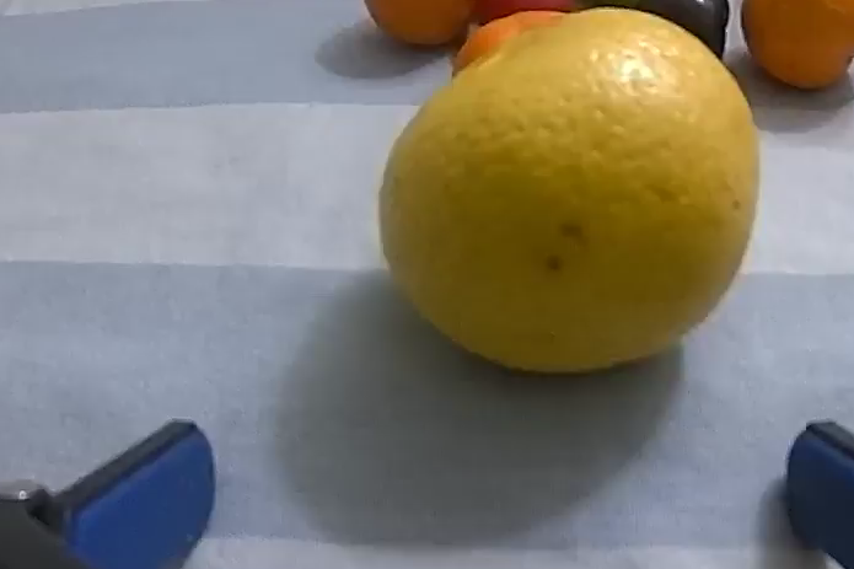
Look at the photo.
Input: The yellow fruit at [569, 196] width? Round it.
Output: 0.06 metres
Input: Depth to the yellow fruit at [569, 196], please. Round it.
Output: 0.13 metres
